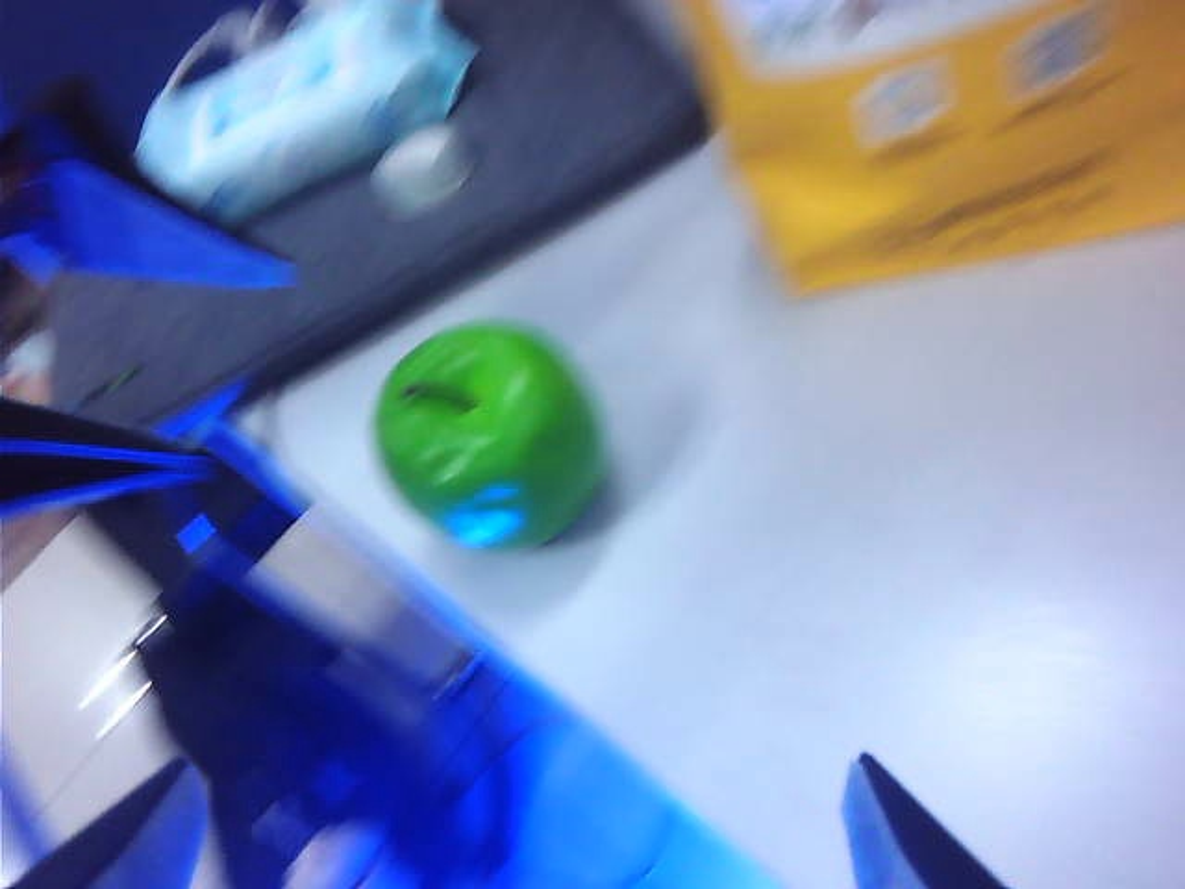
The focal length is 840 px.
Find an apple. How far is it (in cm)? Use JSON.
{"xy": [489, 436], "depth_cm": 27.0}
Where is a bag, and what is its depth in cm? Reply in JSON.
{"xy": [945, 130], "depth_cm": 24.9}
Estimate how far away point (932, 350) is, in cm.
29.6
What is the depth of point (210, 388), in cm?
43.2
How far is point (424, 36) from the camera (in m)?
0.50
